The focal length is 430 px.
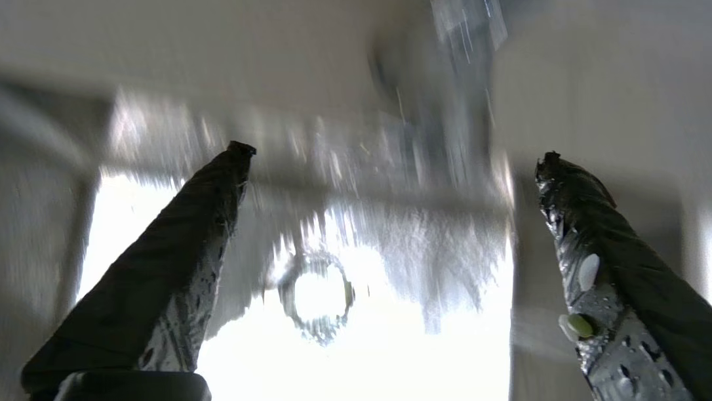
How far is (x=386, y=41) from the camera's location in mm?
283

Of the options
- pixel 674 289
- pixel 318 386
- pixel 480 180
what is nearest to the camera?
pixel 674 289

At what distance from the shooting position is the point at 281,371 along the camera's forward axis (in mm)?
466

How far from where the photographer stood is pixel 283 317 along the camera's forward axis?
50.0 centimetres

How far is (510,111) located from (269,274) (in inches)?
13.05

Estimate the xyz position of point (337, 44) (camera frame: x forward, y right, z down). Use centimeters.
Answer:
(27.0, -1.1, -9.7)

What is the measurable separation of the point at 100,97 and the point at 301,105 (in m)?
0.112

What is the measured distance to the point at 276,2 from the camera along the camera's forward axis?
262 mm

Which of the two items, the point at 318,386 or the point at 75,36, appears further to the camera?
the point at 318,386

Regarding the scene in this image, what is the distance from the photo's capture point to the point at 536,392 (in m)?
0.474

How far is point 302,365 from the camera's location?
480mm

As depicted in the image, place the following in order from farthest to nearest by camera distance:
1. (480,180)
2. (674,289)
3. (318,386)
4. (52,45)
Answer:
(318,386) > (480,180) > (52,45) > (674,289)

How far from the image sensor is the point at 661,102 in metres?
0.322

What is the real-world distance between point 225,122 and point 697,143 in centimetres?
34.3

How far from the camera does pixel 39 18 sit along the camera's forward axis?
0.229 meters

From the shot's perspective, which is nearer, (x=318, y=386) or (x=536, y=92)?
(x=536, y=92)

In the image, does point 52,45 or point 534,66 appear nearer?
point 52,45

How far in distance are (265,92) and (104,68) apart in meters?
0.089

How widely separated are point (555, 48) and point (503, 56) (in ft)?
0.130

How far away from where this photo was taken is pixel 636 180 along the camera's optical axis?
1.050ft

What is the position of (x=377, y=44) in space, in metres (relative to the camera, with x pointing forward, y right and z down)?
(0.279, 0.014, -0.100)

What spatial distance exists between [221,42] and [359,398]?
38.8cm

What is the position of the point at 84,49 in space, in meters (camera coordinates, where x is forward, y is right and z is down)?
(0.234, -0.149, -0.083)
